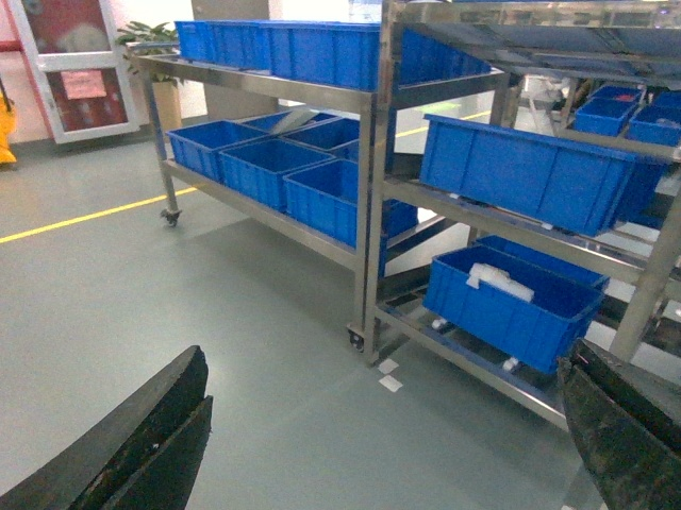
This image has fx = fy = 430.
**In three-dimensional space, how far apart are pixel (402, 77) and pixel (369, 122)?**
23 cm.

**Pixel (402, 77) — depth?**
123 cm.

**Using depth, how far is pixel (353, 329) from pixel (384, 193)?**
56 cm.

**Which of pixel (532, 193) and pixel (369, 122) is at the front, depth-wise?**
Pixel (532, 193).

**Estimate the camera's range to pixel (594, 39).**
82 cm.

